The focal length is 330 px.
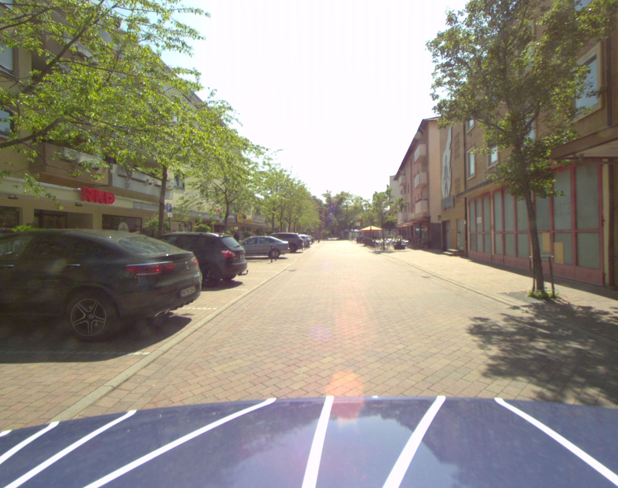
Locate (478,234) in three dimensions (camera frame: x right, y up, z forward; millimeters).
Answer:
(9291, 515, 17254)

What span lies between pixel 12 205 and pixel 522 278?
65.4 feet

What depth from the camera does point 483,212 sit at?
16.3m

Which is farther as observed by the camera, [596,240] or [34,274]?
[596,240]

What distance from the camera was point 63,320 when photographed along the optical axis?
4850 mm

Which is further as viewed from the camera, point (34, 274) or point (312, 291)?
point (312, 291)

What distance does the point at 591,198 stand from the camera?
8.27 m

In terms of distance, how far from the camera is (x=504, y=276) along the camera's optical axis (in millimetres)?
11496

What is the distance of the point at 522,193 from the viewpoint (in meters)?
7.61

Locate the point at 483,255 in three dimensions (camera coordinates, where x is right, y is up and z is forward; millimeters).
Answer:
(9122, -596, 16419)

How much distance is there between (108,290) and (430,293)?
7.70 m

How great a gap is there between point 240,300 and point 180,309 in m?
3.20

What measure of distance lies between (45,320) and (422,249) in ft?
95.9

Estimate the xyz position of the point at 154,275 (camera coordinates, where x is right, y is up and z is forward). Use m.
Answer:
(-2.25, -0.47, 5.07)

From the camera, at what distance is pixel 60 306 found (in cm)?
494

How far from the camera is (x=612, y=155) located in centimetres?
554

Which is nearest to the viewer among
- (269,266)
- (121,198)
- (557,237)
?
(557,237)

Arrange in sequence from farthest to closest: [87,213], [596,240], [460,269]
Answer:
[87,213], [460,269], [596,240]

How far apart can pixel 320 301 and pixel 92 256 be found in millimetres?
4791

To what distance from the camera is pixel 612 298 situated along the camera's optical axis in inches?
290

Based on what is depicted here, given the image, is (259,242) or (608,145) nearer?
(608,145)

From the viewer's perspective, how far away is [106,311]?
481 cm

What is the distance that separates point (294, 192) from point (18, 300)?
35.2 metres
